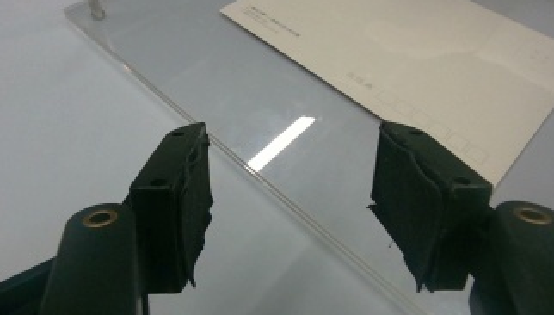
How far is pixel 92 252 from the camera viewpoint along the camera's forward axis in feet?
0.209

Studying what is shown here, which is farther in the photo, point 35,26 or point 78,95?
point 35,26

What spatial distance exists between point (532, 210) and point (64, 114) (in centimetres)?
19.1

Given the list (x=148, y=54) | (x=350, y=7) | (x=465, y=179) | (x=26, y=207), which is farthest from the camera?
(x=350, y=7)

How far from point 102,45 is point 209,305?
162 millimetres

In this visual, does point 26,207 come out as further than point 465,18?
No

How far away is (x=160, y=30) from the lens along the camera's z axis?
8.87 inches

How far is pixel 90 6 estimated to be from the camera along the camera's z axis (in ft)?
0.730

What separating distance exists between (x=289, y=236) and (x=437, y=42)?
16.1 centimetres

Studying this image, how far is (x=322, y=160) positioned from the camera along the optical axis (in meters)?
0.174

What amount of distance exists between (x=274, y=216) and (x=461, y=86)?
13.2 cm

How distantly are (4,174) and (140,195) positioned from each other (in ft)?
0.407

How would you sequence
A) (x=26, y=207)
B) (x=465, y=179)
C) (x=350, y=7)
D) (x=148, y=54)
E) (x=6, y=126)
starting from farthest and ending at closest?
(x=350, y=7), (x=148, y=54), (x=6, y=126), (x=26, y=207), (x=465, y=179)

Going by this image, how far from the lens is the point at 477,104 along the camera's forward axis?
0.659 feet

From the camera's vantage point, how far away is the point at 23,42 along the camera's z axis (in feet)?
0.698

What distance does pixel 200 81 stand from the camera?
0.657 ft

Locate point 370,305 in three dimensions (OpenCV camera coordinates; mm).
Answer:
(34, 54, 135)

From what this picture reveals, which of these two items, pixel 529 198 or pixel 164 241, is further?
pixel 529 198

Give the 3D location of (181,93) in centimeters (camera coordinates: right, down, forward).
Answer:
(-5.0, -3.3, 19.4)

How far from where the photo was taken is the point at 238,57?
0.214 m

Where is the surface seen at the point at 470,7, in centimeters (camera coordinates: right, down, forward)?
(13.1, -10.1, 25.8)

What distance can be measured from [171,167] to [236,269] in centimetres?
7.1

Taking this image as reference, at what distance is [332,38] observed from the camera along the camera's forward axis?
0.747ft
